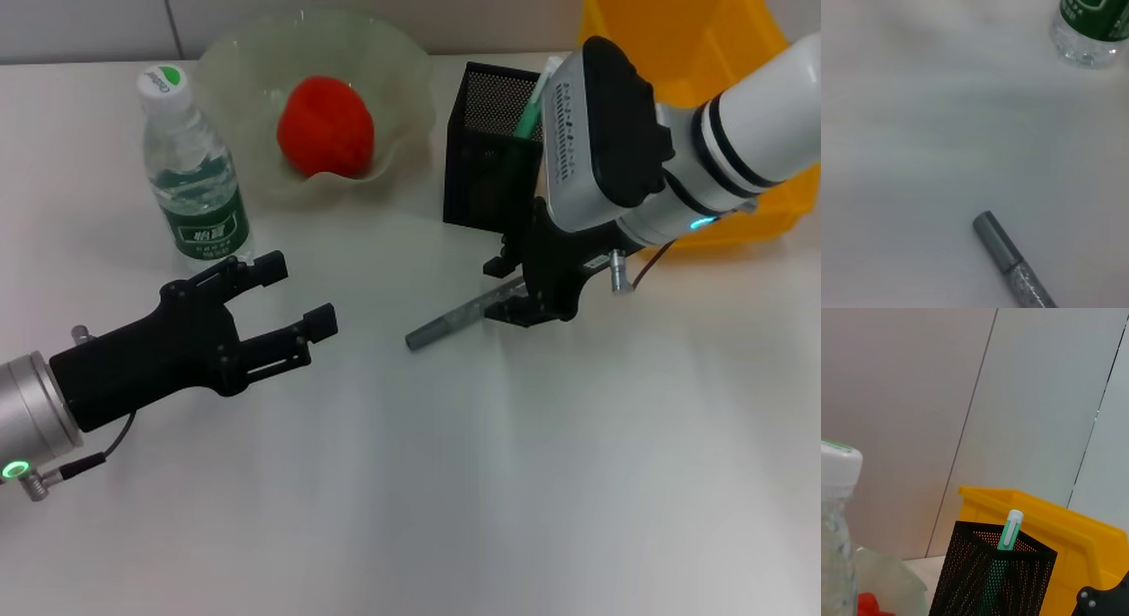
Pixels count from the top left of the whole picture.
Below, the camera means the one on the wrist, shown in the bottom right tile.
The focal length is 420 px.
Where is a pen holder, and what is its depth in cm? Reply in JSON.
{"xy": [993, 591], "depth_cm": 35.3}
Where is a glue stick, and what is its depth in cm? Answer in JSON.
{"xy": [1007, 532], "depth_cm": 41.2}
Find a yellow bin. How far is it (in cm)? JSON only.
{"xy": [1089, 550], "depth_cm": 44.3}
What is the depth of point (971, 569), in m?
0.363
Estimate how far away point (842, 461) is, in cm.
15.5
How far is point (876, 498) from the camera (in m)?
0.494
